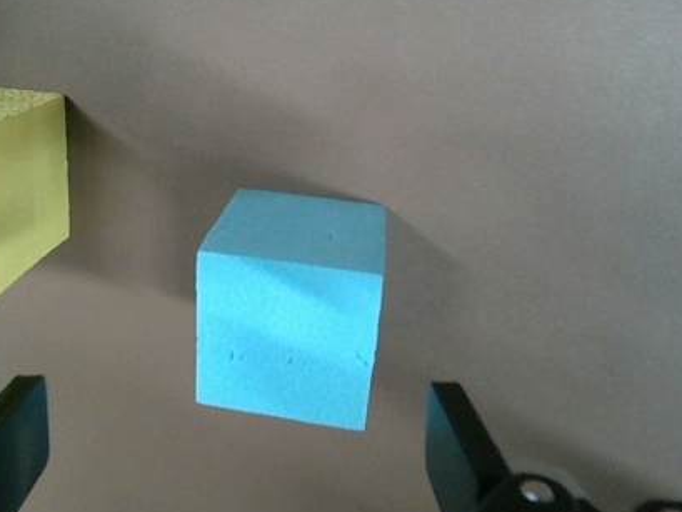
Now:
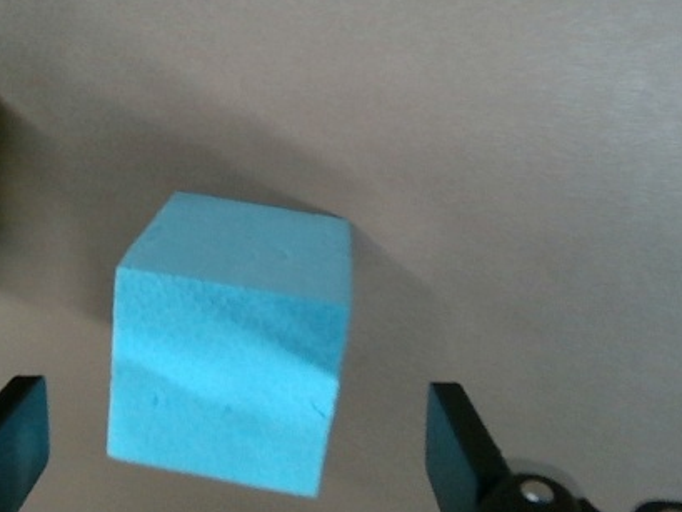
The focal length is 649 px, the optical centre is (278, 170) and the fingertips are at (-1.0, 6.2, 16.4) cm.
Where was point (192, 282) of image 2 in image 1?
[257, 261]
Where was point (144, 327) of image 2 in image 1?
[221, 298]
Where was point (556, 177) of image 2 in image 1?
[563, 161]
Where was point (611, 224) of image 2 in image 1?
[614, 199]
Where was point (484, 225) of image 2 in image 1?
[502, 205]
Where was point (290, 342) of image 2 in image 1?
[338, 306]
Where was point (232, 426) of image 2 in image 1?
[294, 374]
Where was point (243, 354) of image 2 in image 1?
[300, 316]
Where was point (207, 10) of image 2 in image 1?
[257, 37]
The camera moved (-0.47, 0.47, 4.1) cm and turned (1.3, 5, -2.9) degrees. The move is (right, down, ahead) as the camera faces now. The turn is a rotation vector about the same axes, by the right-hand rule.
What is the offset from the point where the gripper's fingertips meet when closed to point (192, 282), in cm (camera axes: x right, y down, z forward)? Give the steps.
Match in image 1: (257, 261)
Lens distortion: small
Corrected for the turn = (257, 261) rotated by (-1.3, -5, 2.9) degrees = (195, 274)
Disparity in y = 274 - 282 = -8 px, too small to triangulate
Estimated depth ≈ 16.0 cm
Right of the camera = (x - centre x) × depth / focal length = (192 - 278) × 16.0 / 649 = -2.1 cm
Down from the camera = (y - centre y) × depth / focal length = (282 - 170) × 16.0 / 649 = 2.8 cm
Offset = (right, down, depth) - fingertips = (-2.1, 2.8, 16.0) - (-1.0, 6.2, 16.4) = (-1.1, -3.4, -0.4) cm
Between the fingers? no
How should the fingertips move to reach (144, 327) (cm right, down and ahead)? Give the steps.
Match in image 1: (221, 298)
Lens distortion: small
Corrected for the turn = (221, 298) rotated by (-1.3, -5, 2.9) degrees = (156, 310)
Disparity in y = 310 - 327 = -17 px
Pixels from centre = 310 - 170 = 140 px
Depth = (focal length × move down - pixels from centre × move ahead) / disparity = (649 × 0.47 - 140 × 4.1) / (-17) = (305.03 - 574) / (-17) = -268.97 / (-17) = 15.8 cm
Right of the camera = (x - centre x) × depth / focal length = (144 - 278) × 15.8 / 649 = -3.3 cm
Down from the camera = (y - centre y) × depth / focal length = (327 - 170) × 15.8 / 649 = 3.8 cm
Offset = (right, down, depth) - fingertips = (-3.3, 3.8, 15.8) - (-1.0, 6.2, 16.4) = (-2.3, -2.4, -0.6) cm
Between the fingers? no
